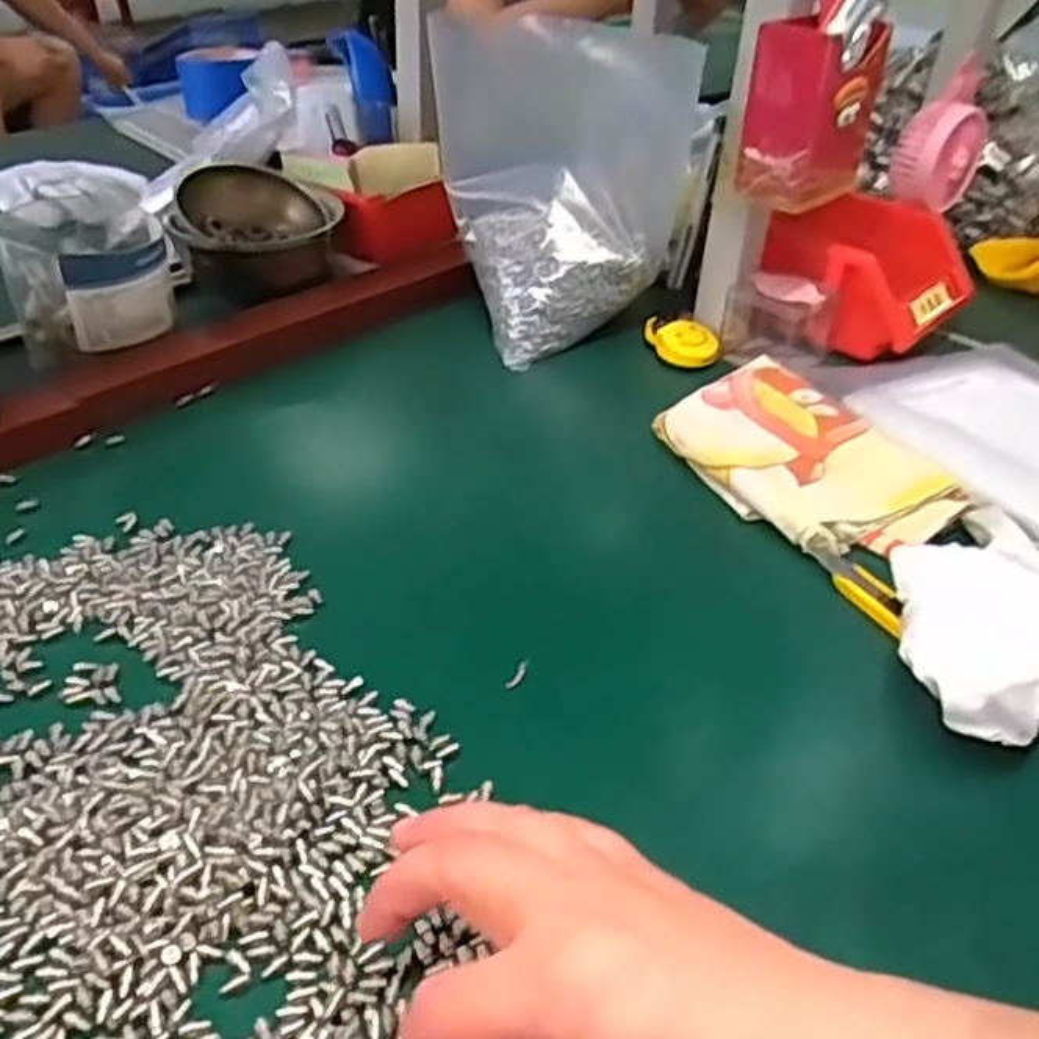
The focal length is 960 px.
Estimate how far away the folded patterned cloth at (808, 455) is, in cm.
55.5
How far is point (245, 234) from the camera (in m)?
0.69
